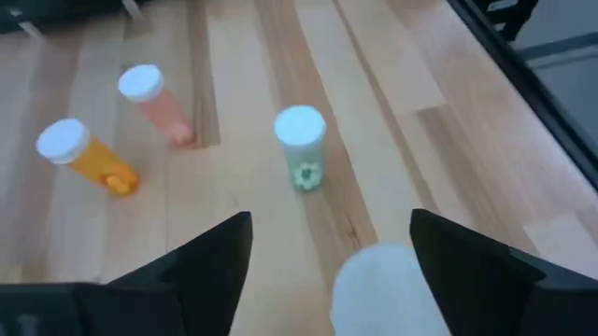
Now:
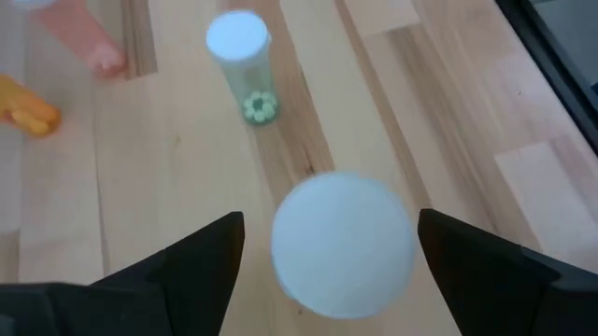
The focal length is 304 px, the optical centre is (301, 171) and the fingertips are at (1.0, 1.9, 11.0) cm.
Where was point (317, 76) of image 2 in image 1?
[357, 149]
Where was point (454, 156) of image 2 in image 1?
[485, 225]
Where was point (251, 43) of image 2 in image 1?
[311, 132]
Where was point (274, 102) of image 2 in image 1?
[320, 172]
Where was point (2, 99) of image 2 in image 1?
[103, 168]
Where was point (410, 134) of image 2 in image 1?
[443, 204]
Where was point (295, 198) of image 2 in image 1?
[349, 268]
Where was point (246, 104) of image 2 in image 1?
[296, 173]
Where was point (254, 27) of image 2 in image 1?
[314, 119]
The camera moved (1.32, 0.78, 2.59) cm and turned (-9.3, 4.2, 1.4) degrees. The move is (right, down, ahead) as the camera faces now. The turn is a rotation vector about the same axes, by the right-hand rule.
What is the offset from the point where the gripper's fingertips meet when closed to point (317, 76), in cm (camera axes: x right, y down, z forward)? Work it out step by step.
Match in image 1: (357, 149)
Lens distortion: small
Without the rotation = (357, 149) rotated by (9.3, -4.2, -1.4) degrees = (334, 98)
Parallax in y = 98 - 76 = 22 px
Pixels from centre = 98 - 171 = -73 px
Depth = (focal length * move down - pixels from centre * move ahead) / parallax = (304 * 0.78 - (-73) * 2.59) / 22 = (237.12 - (-189.07)) / 22 = 426.19 / 22 = 19.4 cm
Right of the camera = (x - centre x) * depth / focal length = (317 - 301) * 19.4 / 304 = 1.0 cm
Down from the camera = (y - centre y) * depth / focal length = (76 - 171) * 19.4 / 304 = -6.1 cm
From the fingertips = (right, down, depth) - fingertips = (1.0, -6.1, 19.4) - (1.0, 1.9, 11.0) = (0.0, -8.0, 8.4) cm
Between the fingers? no
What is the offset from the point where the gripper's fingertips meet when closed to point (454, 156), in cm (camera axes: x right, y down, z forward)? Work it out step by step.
Match in image 1: (485, 225)
Lens distortion: small, but the point shifts too little to triangulate reliably
Depth ~ 16.8 cm
Right of the camera = (x - centre x) * depth / focal length = (454 - 301) * 16.8 / 304 = 8.5 cm
Down from the camera = (y - centre y) * depth / focal length = (156 - 171) * 16.8 / 304 = -0.8 cm
From the fingertips = (right, down, depth) - fingertips = (8.5, -0.8, 16.8) - (1.0, 1.9, 11.0) = (7.5, -2.7, 5.8) cm
Between the fingers? no
